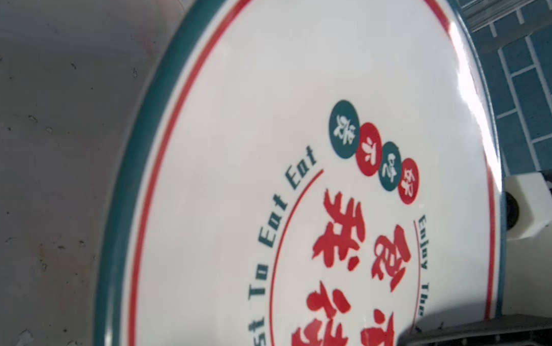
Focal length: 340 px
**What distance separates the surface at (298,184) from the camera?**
Its depth is about 0.110 meters.

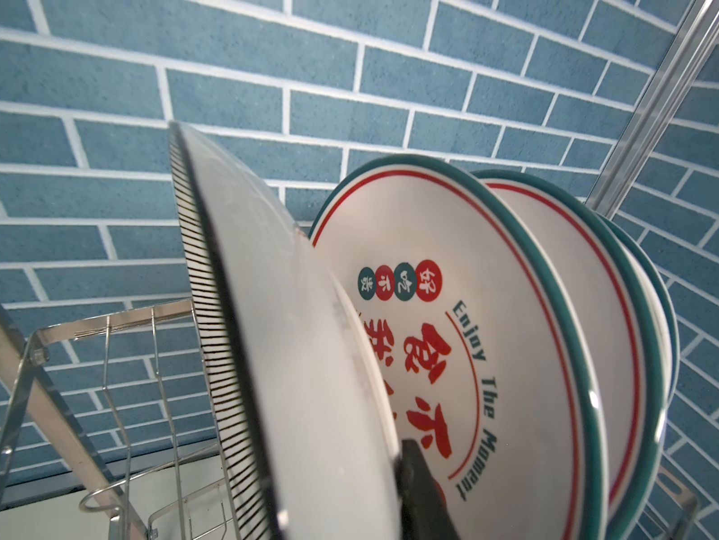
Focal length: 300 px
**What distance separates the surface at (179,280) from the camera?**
Its depth is about 0.334 meters.

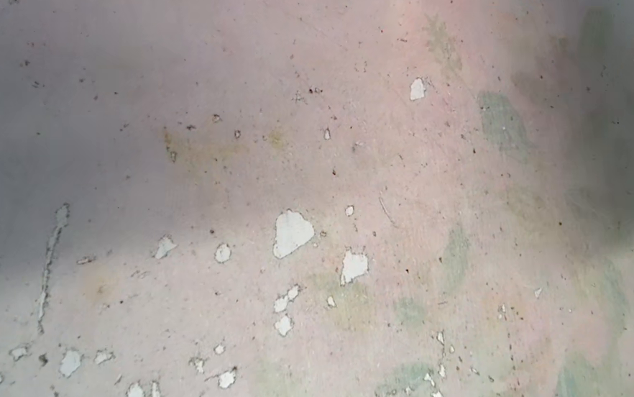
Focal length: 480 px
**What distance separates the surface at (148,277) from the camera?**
Its depth is about 0.195 meters.

